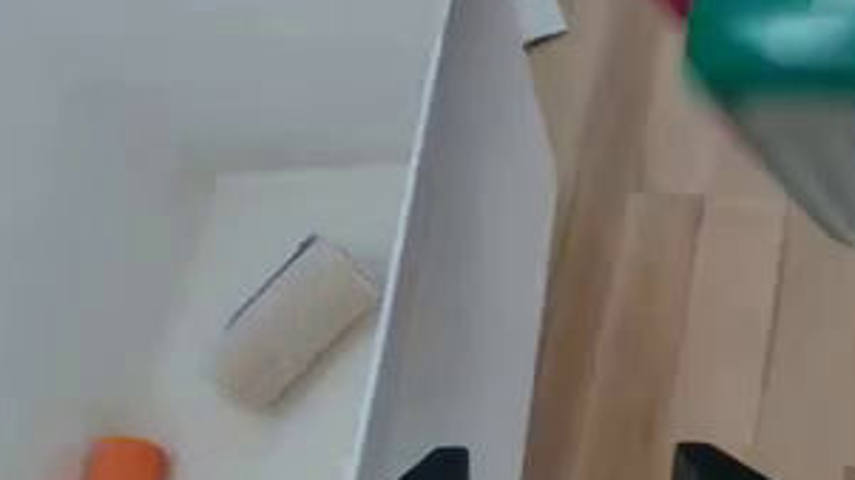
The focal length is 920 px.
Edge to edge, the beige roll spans five centimetres.
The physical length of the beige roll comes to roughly eleven centimetres.
